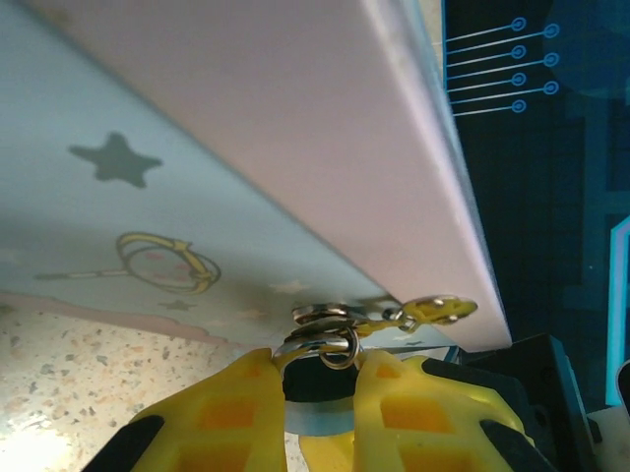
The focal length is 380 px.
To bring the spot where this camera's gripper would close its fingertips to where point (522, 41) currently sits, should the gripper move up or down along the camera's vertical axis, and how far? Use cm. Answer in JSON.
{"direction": "up", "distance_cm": 30.4}

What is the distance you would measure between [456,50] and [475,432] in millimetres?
626

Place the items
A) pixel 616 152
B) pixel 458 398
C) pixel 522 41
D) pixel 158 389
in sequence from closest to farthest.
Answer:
pixel 458 398 < pixel 158 389 < pixel 616 152 < pixel 522 41

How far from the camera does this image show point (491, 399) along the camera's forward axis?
119 mm

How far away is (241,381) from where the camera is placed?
7.5cm

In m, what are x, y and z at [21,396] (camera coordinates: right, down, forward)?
(-0.075, 0.041, 0.096)

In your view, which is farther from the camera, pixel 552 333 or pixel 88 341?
pixel 552 333

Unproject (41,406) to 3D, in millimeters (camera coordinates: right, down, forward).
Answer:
(-72, 45, 100)

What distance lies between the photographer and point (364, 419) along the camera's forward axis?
6.3cm

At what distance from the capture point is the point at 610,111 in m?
0.490

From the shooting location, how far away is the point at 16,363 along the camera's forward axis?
0.095 metres

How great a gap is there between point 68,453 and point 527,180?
59.5 centimetres

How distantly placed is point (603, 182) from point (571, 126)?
86 mm

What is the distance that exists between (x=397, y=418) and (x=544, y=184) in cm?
57.0

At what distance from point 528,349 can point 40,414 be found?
166mm

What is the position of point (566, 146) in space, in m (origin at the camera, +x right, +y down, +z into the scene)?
(0.344, -0.122, 0.518)

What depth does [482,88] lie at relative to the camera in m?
0.560

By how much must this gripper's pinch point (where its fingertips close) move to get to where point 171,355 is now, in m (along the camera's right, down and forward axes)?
(-0.052, 0.009, 0.043)

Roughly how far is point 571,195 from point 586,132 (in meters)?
0.084

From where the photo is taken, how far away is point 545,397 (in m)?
0.138

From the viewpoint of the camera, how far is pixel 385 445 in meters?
0.056

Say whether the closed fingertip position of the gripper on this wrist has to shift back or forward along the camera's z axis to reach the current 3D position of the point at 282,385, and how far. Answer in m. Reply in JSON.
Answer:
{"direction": "back", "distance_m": 0.019}

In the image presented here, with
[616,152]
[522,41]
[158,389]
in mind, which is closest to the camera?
[158,389]

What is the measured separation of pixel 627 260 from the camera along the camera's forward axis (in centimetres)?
50.1

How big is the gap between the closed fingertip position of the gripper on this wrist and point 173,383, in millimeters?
71

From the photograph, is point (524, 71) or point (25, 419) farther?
point (524, 71)

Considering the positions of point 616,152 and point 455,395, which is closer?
point 455,395
